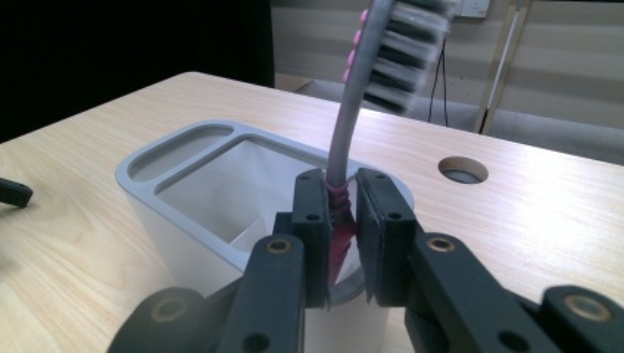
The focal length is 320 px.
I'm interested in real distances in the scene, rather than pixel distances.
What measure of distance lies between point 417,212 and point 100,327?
0.863ft

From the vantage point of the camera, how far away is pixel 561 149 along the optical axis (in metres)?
1.416

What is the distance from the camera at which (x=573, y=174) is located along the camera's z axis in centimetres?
32.3

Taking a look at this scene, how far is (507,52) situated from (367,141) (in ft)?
3.689

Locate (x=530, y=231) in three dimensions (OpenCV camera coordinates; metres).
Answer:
(0.184, 0.047, 0.267)

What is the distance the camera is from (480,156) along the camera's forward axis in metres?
0.356

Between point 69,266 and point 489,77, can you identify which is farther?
point 489,77

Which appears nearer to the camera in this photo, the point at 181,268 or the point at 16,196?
the point at 181,268

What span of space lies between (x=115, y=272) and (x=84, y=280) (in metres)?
0.024

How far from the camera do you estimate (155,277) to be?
0.251 meters

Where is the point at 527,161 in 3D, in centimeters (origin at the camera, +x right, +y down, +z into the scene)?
(23.5, -1.6, 34.5)

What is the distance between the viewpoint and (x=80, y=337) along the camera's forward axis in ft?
0.706

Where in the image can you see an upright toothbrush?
(346, 155)

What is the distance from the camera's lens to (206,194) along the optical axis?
0.654 ft

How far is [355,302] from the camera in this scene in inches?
3.69

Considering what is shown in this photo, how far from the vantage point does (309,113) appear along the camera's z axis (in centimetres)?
46.4

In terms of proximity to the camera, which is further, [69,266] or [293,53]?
[293,53]

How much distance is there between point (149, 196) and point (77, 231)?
8.14 inches
